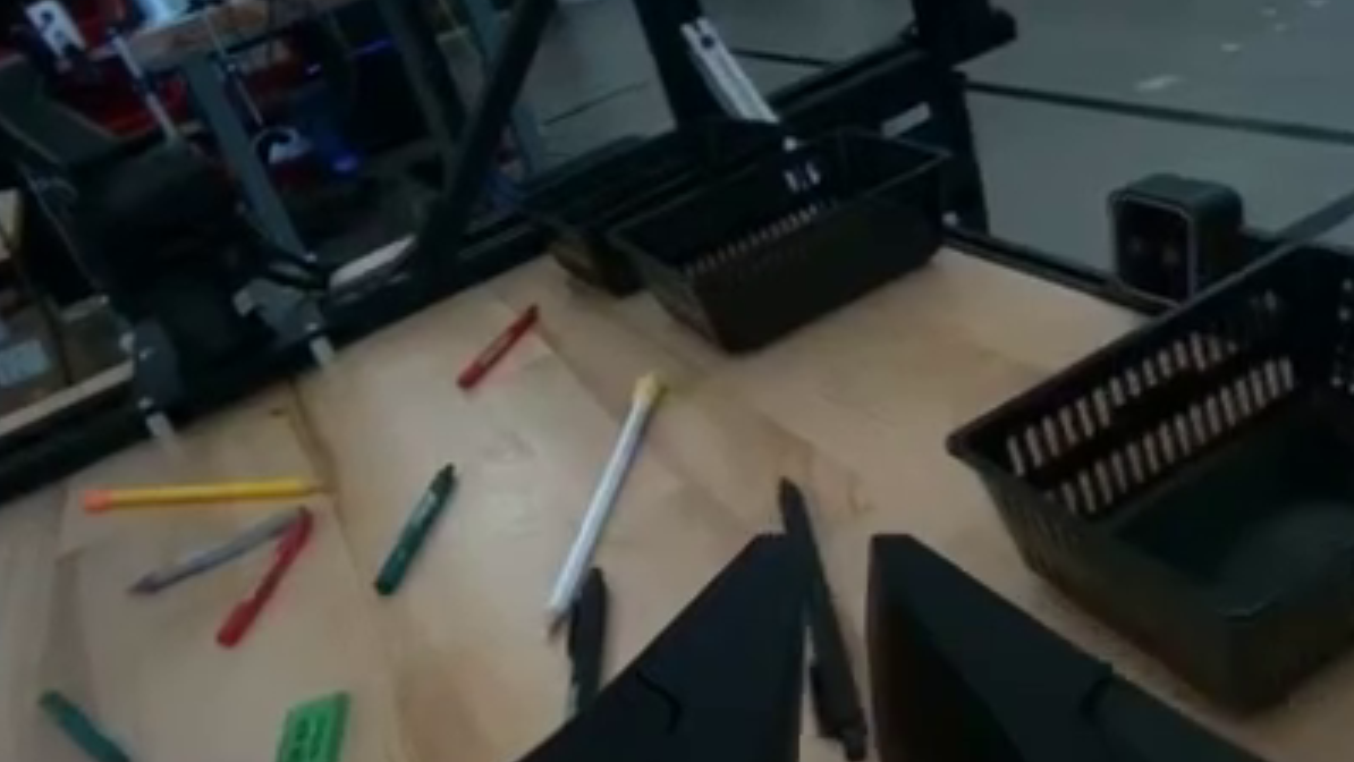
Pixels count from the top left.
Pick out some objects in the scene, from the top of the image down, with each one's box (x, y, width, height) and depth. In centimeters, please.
- black plastic basket: [524, 119, 255, 177], 76.0 cm
- black plastic basket: [616, 133, 333, 221], 52.5 cm
- black pen: [779, 480, 89, 282], 32.3 cm
- black pen: [568, 568, 41, 150], 40.2 cm

